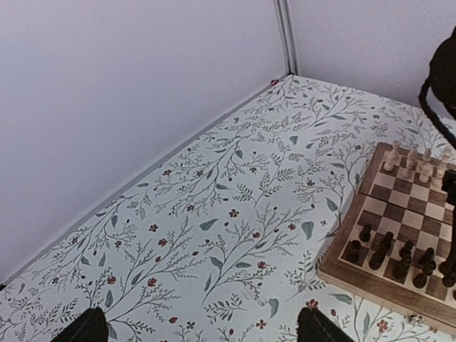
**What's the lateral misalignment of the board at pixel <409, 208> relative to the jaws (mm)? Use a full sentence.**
Laterally, the board lies away from the gripper tips by 302 mm to the right.

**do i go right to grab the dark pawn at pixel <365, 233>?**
yes

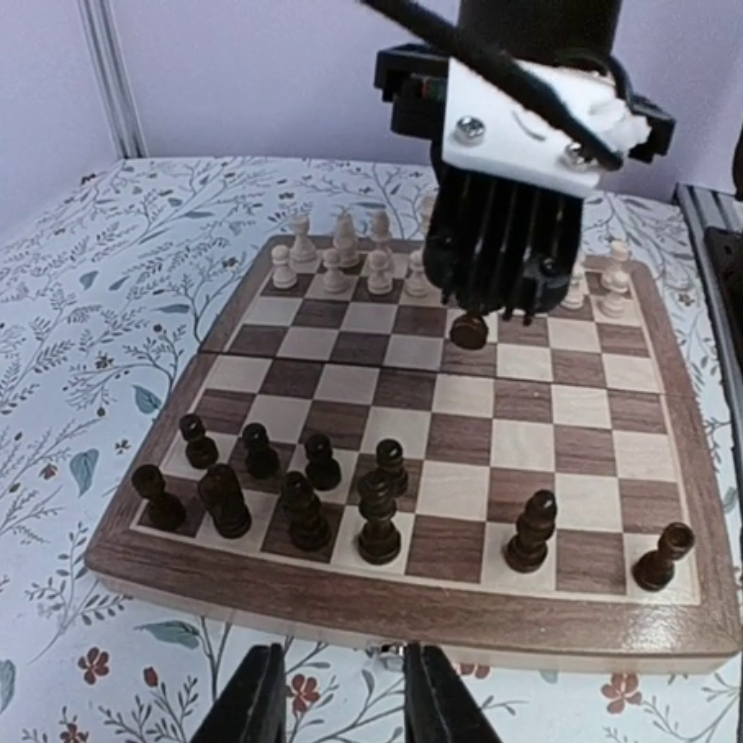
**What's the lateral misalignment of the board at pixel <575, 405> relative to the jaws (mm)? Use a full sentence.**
Laterally, the board lies away from the gripper tips by 116 mm to the right.

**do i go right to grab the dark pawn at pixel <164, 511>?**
no

